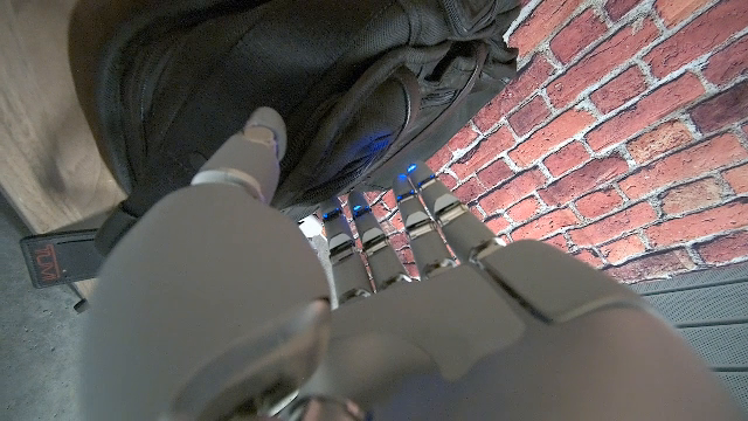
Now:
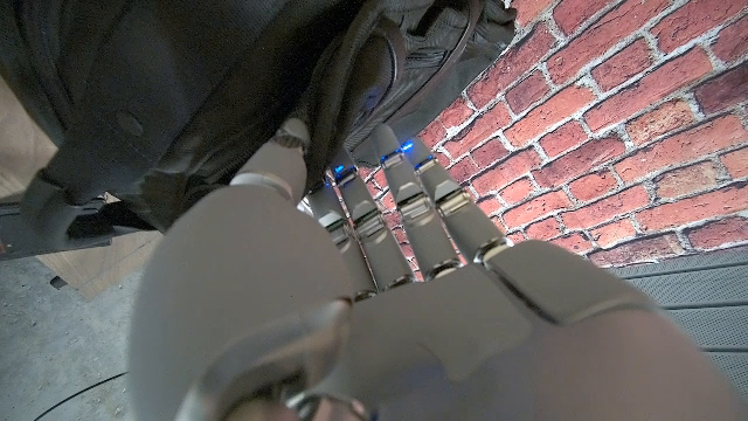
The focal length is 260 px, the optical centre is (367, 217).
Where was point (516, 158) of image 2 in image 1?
[521, 178]
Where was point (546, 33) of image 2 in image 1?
[544, 62]
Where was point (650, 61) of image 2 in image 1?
[645, 85]
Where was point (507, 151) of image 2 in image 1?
[513, 171]
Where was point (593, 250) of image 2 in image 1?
[603, 267]
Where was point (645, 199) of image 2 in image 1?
[652, 215]
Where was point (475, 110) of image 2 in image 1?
[479, 133]
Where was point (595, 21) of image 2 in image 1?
[590, 51]
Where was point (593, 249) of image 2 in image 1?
[603, 266]
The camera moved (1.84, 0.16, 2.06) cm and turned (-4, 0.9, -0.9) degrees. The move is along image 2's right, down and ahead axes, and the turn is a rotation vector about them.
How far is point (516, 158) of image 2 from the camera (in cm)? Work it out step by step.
Same point in image 1: (521, 178)
Lens distortion: small
Corrected for the turn = (521, 178) rotated by (4, -0.9, 0.9) degrees = (518, 162)
Shift in y = 162 − 158 = 4 px, too small to triangulate
Depth ≈ 69.9 cm
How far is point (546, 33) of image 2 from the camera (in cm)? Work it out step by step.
Same point in image 1: (544, 62)
Lens distortion: small, but non-square pixels can throw off triangulation
Depth ≈ 54.3 cm
